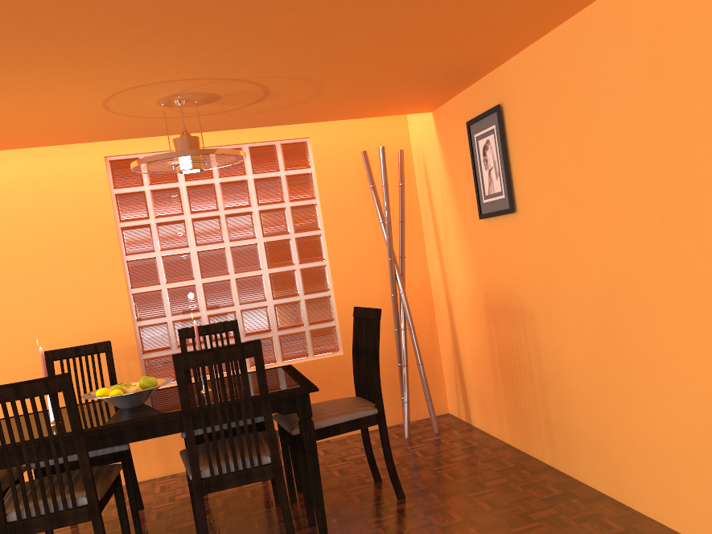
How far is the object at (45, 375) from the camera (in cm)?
259.5
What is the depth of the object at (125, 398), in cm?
275.8
